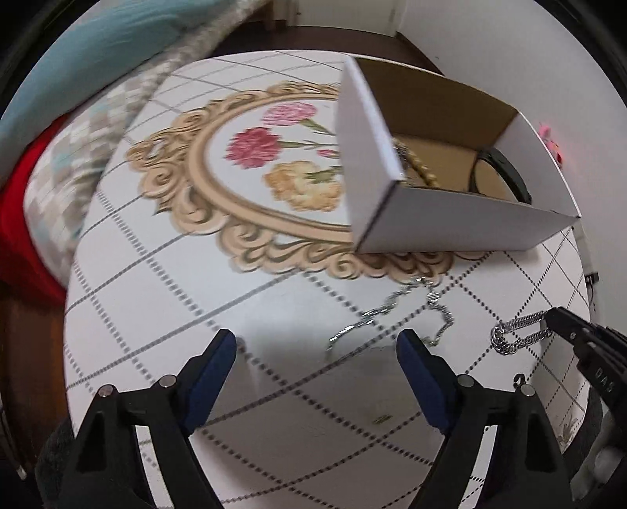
The surface at (197, 369) lies at roughly 8 cm from the camera.
The surface at (155, 302) sits 13 cm from the camera.
The vector from the surface at (272, 297) to the surface at (356, 446) has a length of 10 cm.
